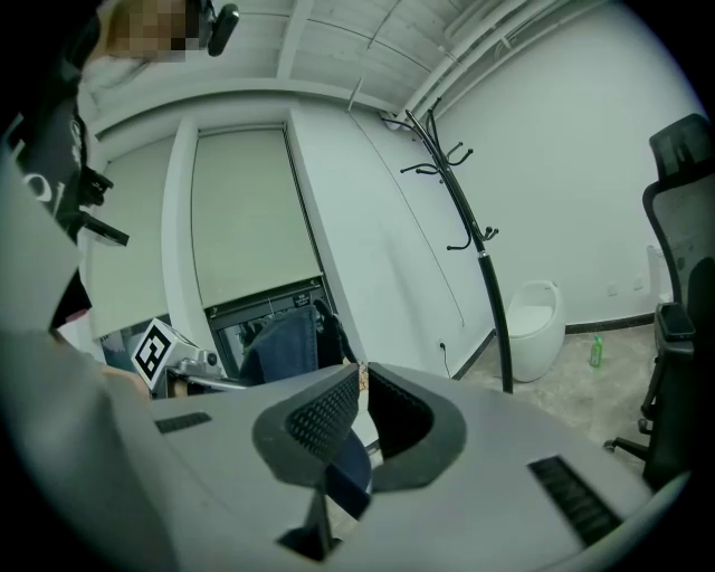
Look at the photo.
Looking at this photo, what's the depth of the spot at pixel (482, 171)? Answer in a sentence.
The camera depth at the spot at pixel (482, 171) is 1.239 metres.

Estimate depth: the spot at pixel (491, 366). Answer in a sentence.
The distance from the camera to the spot at pixel (491, 366) is 1.191 metres.

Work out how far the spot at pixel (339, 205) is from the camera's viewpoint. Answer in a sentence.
The camera is separated from the spot at pixel (339, 205) by 1.015 metres.

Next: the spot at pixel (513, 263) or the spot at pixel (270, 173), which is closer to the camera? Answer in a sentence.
Looking at the spot at pixel (513, 263) and the spot at pixel (270, 173), the camera sits closer to the spot at pixel (270, 173).

